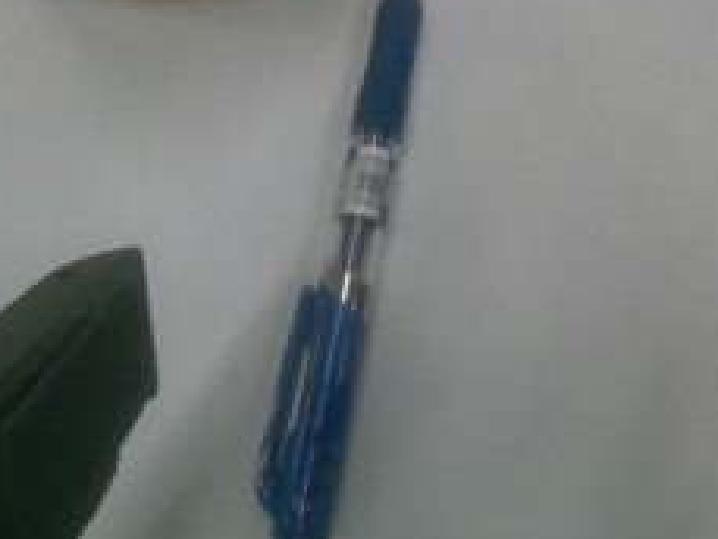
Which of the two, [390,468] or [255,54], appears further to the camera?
[255,54]

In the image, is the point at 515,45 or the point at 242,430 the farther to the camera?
the point at 515,45

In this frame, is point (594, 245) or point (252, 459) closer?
point (252, 459)

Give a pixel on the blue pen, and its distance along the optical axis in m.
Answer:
(346, 283), 0.144 m

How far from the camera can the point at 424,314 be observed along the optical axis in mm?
151

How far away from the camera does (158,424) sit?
0.138 meters

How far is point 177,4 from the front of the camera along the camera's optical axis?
0.166 meters

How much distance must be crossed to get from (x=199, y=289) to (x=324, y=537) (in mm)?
56

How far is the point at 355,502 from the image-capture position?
0.455ft

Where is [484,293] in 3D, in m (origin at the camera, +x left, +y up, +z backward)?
(-0.029, -0.005, -0.154)

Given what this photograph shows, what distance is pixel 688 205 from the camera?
0.167 m

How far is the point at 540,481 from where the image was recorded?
0.144 m

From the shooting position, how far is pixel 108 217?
0.149m

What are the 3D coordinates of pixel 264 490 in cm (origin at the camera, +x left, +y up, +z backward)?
(1.8, -4.2, -13.4)

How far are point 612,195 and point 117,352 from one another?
0.125 meters

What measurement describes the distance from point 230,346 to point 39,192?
0.176 ft

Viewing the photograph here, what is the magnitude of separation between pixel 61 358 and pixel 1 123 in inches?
3.99

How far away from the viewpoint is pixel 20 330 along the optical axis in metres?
0.073
